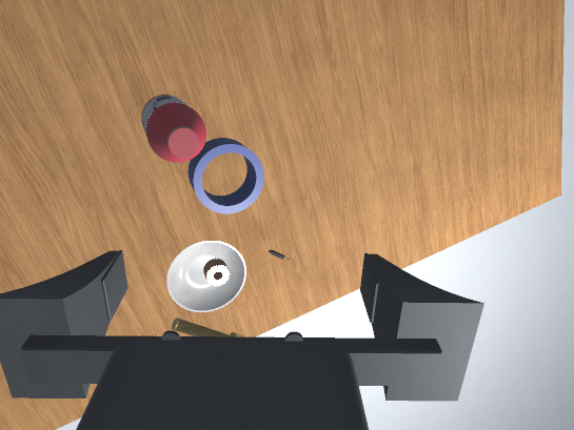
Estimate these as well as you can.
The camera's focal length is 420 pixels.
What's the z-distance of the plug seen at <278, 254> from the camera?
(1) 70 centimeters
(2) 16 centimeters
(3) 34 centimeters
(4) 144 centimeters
1
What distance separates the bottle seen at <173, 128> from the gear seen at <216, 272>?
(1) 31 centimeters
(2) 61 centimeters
1
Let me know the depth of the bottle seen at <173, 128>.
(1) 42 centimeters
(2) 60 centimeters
1
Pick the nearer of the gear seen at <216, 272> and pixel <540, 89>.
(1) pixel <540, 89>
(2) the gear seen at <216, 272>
2
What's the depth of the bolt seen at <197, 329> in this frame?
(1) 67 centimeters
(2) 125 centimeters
1
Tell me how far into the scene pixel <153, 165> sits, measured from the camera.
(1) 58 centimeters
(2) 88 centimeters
1
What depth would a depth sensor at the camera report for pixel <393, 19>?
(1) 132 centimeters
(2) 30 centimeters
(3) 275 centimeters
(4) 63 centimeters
4
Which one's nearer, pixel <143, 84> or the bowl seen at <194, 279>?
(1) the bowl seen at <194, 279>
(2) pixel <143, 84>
2
